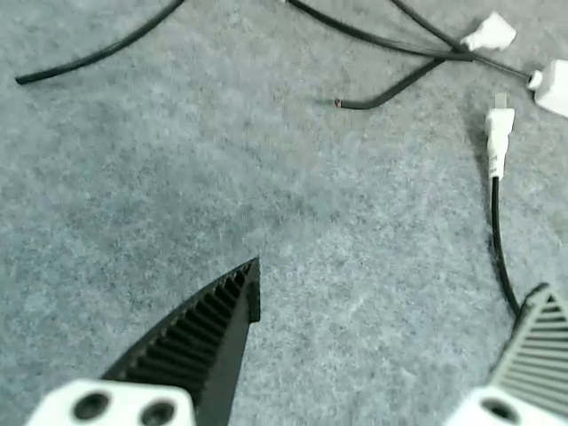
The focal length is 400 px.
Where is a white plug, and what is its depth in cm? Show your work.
Pixel: (493, 35)
Endpoints: (478, 49), (507, 22)
Apparent span = sqrt((507 - 478)**2 + (49 - 22)**2) = 40 px
True span ~ 2.7 cm
Depth = focal length * true span / apparent span = 400 * 2.7 / 40 = 27.0 cm
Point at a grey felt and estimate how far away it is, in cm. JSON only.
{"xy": [190, 155], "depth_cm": 20.9}
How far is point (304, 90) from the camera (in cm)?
23.7
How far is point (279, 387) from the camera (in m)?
0.172
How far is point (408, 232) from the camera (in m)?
0.211
